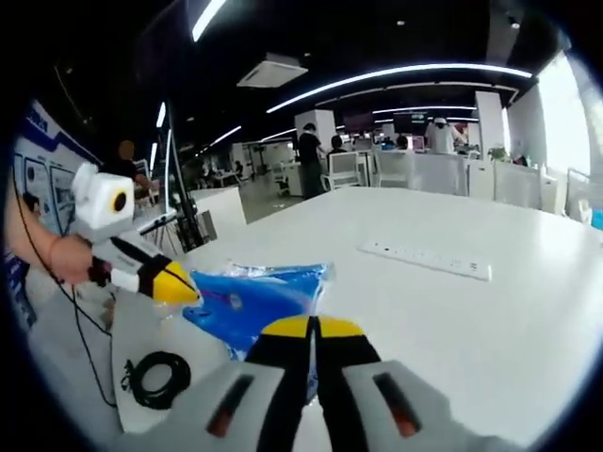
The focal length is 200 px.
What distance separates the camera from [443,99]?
3.606 m

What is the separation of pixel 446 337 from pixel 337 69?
435.3 centimetres

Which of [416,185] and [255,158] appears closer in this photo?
[416,185]

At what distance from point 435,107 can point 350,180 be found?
13.129 feet

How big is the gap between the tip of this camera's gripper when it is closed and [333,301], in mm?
180

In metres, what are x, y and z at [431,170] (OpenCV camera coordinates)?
(0.859, -0.408, 1.153)

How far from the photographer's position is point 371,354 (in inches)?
2.55

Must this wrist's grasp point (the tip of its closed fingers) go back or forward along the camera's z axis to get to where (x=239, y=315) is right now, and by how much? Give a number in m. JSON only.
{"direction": "forward", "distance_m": 0.025}

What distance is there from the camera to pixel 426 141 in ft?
7.071

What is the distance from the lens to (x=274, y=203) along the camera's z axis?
4.135 m

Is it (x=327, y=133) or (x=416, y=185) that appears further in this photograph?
(x=327, y=133)

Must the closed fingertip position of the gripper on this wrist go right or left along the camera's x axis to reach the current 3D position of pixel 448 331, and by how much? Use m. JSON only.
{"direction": "right", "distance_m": 0.171}

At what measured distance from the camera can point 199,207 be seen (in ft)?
5.724

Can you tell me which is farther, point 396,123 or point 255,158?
point 255,158

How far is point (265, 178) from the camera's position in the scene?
5228mm

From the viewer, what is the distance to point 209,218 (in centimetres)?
183.4

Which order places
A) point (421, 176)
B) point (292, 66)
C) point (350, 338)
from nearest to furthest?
point (350, 338) → point (421, 176) → point (292, 66)

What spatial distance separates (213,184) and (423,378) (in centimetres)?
608.3

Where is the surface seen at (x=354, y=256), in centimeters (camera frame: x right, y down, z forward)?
(9.6, 5.9, 41.1)

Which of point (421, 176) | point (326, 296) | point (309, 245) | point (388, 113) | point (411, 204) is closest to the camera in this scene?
point (326, 296)

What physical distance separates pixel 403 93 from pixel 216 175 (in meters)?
5.830

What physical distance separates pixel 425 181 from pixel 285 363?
57.33 inches

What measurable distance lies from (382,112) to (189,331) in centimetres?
620.5

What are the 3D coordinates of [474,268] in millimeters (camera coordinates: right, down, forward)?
(317, 77, 276)

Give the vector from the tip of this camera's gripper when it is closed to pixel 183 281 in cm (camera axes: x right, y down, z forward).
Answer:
(-14.3, -0.1, 4.3)

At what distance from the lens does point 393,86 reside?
3638 mm

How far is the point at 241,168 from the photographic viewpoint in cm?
536.2
